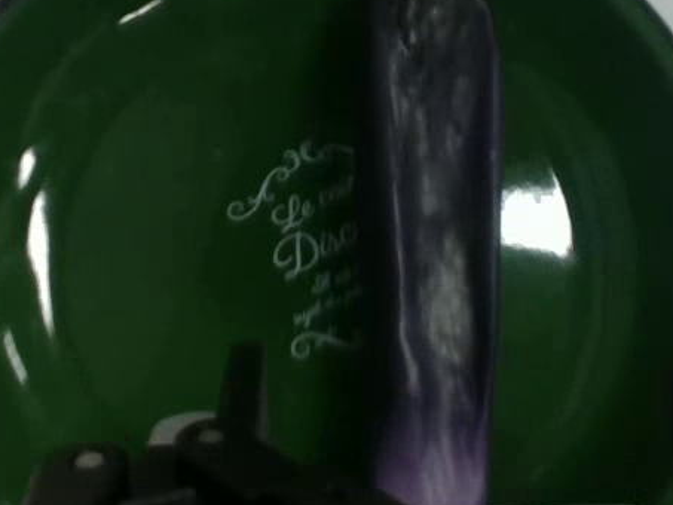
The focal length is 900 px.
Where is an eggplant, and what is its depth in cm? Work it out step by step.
Position in the image: (428, 271)
Opposite edges: (381, 231), (498, 231)
Size in the image = 498 - 381 = 117 px
Physical size ~ 3.1 cm
Distance from the camera = focal length * physical size / size in the image = 900 * 3.1 / 117 = 23.8 cm
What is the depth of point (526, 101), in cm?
26.6
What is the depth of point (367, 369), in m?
0.236
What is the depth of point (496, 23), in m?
0.269
